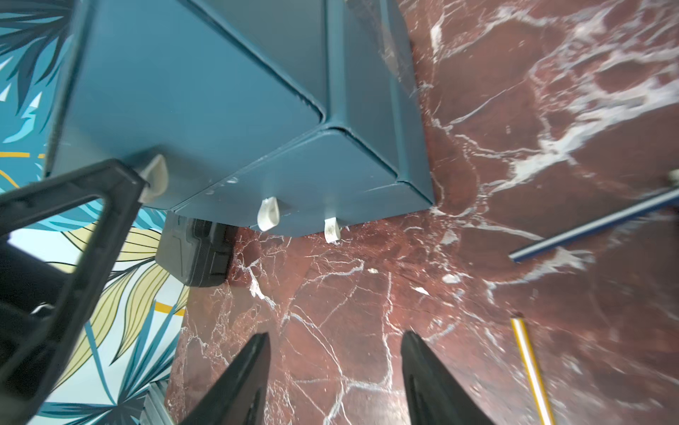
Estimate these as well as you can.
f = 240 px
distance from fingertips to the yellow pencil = 14.6 cm.
